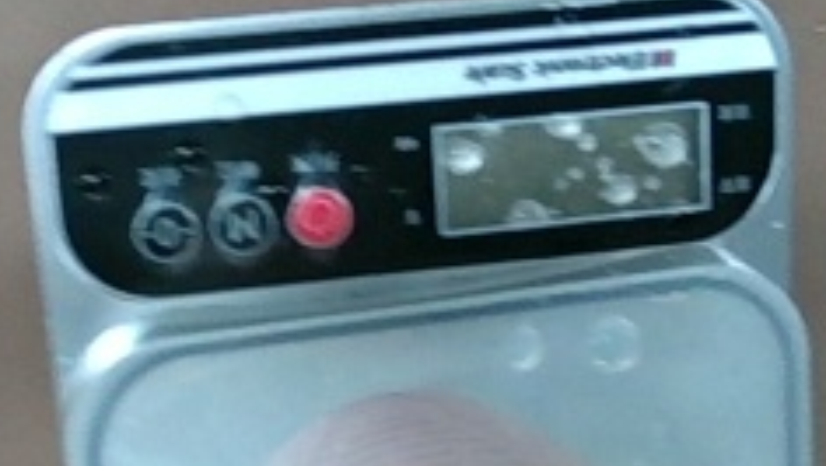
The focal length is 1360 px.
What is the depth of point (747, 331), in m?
0.261
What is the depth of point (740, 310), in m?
0.260
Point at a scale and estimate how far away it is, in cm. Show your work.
Pixel: (505, 201)
Opposite edges: (62, 391), (787, 298)
Size in the image = √((787 − 62)² + (391 − 298)²) = 731 px
Physical size ≈ 14.0 cm
Depth = focal length × physical size / size in the image = 1360 × 14.0 / 731 = 26.0 cm
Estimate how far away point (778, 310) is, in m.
0.261
